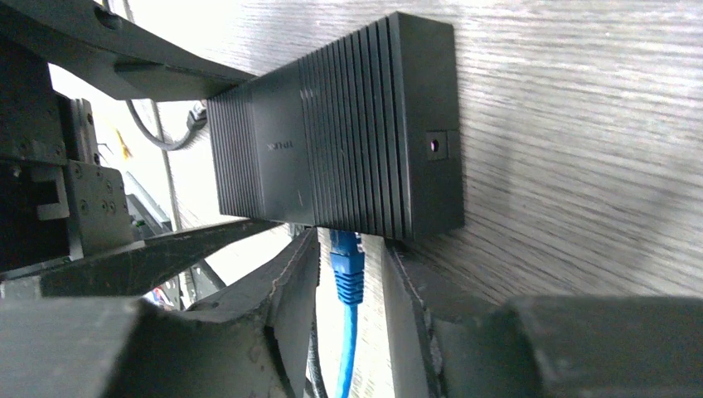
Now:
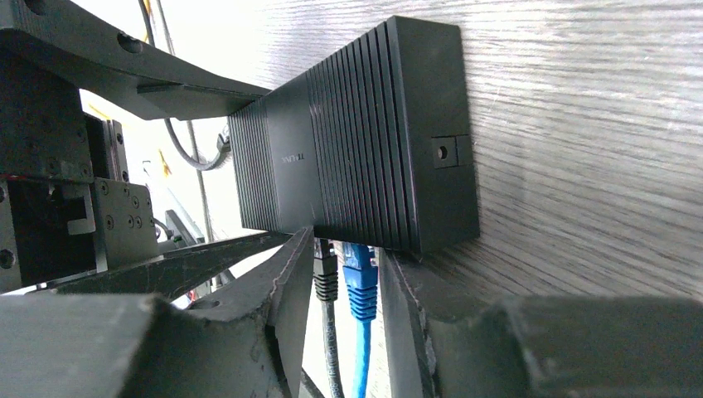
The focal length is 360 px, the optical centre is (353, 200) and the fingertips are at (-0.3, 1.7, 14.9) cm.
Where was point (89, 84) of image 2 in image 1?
[61, 59]
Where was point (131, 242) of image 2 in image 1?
[106, 228]
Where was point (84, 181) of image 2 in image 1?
[57, 163]
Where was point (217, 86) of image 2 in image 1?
[199, 68]
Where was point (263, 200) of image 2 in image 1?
[244, 186]
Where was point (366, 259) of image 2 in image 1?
[353, 245]
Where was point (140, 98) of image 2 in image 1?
[116, 77]
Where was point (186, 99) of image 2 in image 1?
[165, 81]
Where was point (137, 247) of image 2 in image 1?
[111, 233]
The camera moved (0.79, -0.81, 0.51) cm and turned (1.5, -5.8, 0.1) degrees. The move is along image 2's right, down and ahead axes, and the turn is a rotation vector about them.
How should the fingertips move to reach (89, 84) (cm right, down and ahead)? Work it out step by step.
Match in image 1: (61, 59)
Lens distortion: small
Without the rotation = (61, 59) rotated by (-1.5, 5.8, -0.1) degrees = (119, 80)
Shift in x = 119 - 89 = 30 px
Pixels from centre = 119 - 353 = -234 px
Depth = (focal length * move right - pixels from centre * move ahead) / shift = (360 * 0.79 - (-234) * 0.51) / 30 = (284.4 - (-119.34)) / 30 = 403.74 / 30 = 13.5 cm
Right of the camera ≈ -10.1 cm
Down from the camera ≈ -4.4 cm
From the fingertips = (right, down, depth) - fingertips = (-10.1, -4.4, 13.5) - (-0.3, 1.7, 14.9) = (-9.8, -6.1, -1.4) cm
Between the fingers? no
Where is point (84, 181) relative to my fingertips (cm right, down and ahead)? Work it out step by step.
Match in image 1: (57, 163)
Lens distortion: small
Without the rotation = (57, 163) rotated by (-1.5, 5.8, -0.1) degrees = (114, 175)
Shift in x = 114 - 84 = 30 px
Pixels from centre = 114 - 353 = -239 px
Depth = (focal length * move right - pixels from centre * move ahead) / shift = (360 * 0.79 - (-239) * 0.51) / 30 = (284.4 - (-121.89)) / 30 = 406.29 / 30 = 13.5 cm
Right of the camera ≈ -10.3 cm
Down from the camera ≈ -0.7 cm
From the fingertips = (right, down, depth) - fingertips = (-10.3, -0.7, 13.5) - (-0.3, 1.7, 14.9) = (-10.0, -2.4, -1.4) cm
Between the fingers? no
